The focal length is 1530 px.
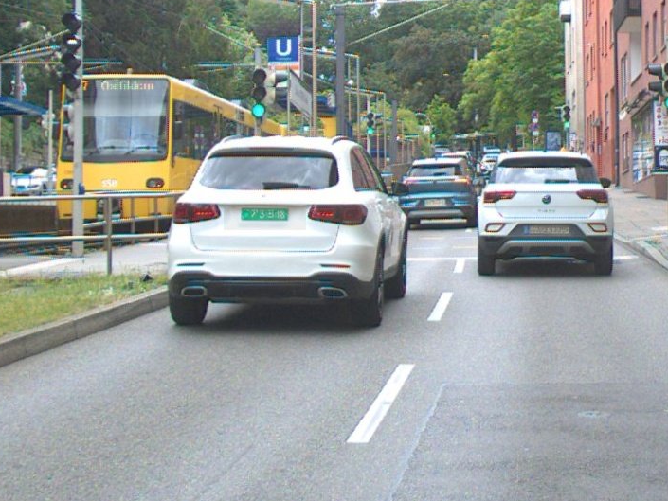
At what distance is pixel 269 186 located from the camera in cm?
1267

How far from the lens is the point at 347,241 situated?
12.6m

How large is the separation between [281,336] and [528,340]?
2119 mm

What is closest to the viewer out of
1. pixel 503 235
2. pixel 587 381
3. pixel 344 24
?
pixel 587 381

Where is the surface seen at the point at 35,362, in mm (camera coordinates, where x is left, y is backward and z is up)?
(2160, -11778, -773)

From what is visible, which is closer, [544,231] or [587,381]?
[587,381]

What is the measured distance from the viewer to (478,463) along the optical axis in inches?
308

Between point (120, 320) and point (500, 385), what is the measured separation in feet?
15.0

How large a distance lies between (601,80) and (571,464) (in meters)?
61.3

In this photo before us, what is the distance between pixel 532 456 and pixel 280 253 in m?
4.89

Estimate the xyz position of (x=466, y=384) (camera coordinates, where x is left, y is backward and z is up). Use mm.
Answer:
(-904, -10511, -879)

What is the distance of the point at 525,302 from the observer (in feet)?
53.0

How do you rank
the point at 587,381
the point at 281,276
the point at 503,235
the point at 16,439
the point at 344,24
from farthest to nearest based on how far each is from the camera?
the point at 344,24 > the point at 503,235 > the point at 281,276 > the point at 587,381 > the point at 16,439

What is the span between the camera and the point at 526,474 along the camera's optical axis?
24.7ft

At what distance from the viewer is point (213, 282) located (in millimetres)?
12584

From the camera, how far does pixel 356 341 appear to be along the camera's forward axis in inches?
513

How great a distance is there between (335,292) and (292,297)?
35 centimetres

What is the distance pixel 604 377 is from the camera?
1073 centimetres

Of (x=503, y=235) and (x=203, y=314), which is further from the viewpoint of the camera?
(x=503, y=235)

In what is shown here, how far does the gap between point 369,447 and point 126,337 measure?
5.35 m

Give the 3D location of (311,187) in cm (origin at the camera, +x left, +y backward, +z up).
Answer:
(19, -1334, 53)

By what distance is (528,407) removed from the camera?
9489 mm

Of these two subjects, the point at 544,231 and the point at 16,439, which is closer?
the point at 16,439
